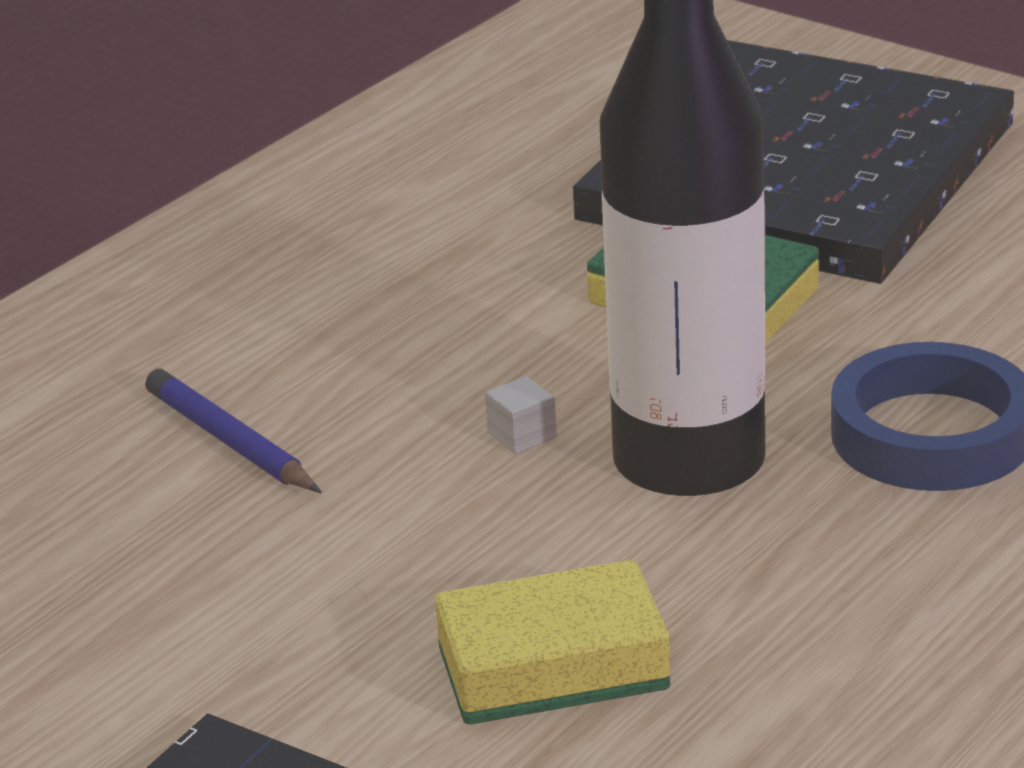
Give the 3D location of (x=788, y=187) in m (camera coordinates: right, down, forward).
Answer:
(0.155, -0.110, 1.597)

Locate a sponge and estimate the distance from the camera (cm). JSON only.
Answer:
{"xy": [552, 641], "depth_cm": 124.0}

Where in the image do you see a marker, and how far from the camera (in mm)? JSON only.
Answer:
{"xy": [229, 429], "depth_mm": 1433}

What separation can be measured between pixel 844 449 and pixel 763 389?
0.053m

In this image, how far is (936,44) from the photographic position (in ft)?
11.750

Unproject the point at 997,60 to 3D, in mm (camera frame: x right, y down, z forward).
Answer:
(603, -402, 3534)

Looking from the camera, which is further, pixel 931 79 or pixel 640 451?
pixel 931 79

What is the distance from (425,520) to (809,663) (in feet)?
0.704

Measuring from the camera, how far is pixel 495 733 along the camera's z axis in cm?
123.7

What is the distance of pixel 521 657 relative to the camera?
1.231m

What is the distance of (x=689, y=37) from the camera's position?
1.277 metres

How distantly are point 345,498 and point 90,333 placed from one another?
225 millimetres

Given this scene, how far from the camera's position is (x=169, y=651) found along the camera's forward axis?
1299 millimetres

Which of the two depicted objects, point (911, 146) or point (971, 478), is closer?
point (971, 478)

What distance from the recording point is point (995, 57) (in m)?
3.541

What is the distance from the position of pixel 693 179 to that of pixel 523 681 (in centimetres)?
24.2

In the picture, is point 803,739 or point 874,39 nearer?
point 803,739

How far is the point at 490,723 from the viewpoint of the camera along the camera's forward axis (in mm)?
1243

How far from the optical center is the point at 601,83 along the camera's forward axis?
1774 millimetres
